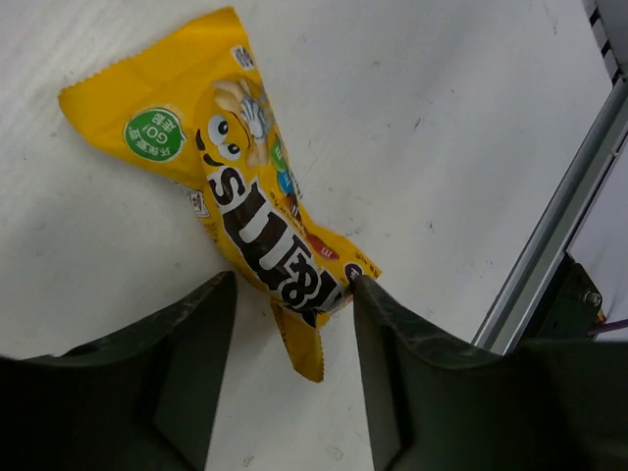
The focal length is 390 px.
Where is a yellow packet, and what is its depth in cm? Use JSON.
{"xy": [182, 110], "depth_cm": 11.0}
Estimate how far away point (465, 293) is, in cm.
23.6
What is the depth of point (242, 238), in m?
0.123
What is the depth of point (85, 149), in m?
0.123
